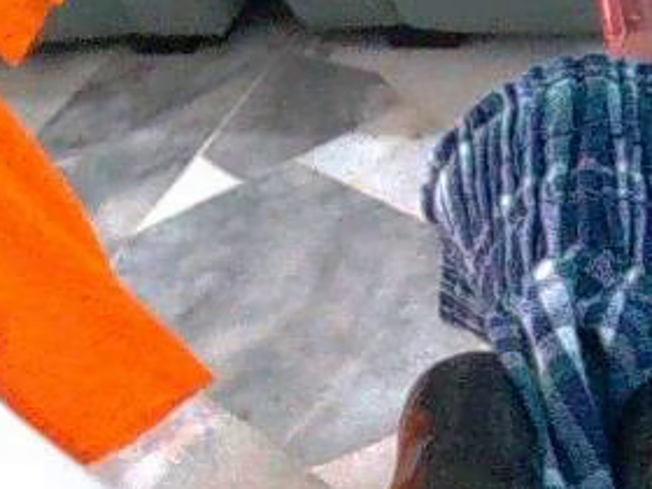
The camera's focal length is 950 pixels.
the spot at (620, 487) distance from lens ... 74 mm
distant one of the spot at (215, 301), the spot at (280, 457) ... the spot at (215, 301)
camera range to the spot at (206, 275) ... 1167 mm
